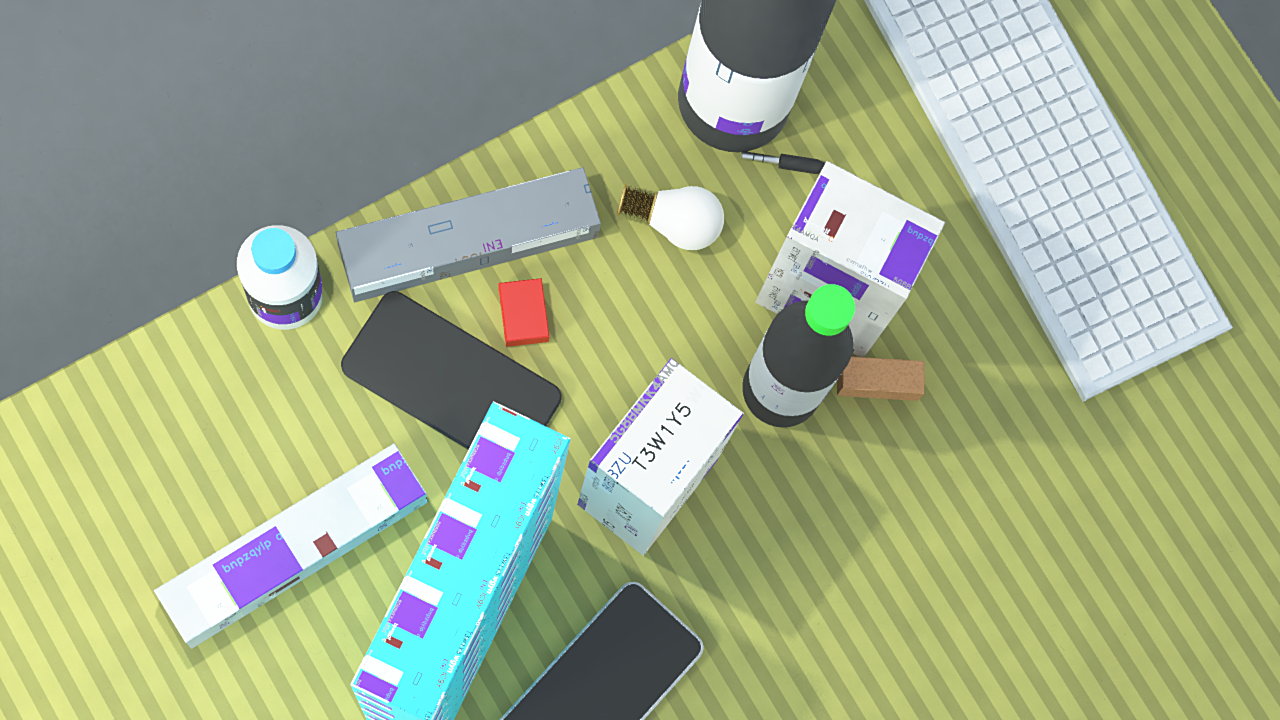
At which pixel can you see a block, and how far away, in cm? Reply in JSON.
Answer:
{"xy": [523, 312], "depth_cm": 164.7}

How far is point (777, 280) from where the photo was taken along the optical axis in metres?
1.610

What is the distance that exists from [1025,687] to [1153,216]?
1.234 feet

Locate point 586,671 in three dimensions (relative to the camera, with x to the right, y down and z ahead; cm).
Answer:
(-3.8, 22.3, 159.6)

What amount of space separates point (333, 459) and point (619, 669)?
259 mm

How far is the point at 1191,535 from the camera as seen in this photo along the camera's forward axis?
1.664 m

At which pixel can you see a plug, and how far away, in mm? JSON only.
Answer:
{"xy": [787, 162], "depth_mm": 1699}

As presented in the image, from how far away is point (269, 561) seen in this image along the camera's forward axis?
156.7 centimetres

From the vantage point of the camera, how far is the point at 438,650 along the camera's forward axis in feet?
4.312

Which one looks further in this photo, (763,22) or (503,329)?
(503,329)

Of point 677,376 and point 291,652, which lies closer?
point 677,376

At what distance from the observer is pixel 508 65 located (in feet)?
8.054

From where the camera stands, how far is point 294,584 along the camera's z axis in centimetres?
160.0

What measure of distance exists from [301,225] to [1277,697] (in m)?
1.189

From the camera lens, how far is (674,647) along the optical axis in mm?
1605

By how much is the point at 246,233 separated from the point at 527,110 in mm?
334

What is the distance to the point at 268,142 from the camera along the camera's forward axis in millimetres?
2412

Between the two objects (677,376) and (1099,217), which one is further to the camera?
(1099,217)

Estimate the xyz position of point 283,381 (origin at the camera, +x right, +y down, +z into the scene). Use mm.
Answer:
(-262, 16, 1638)
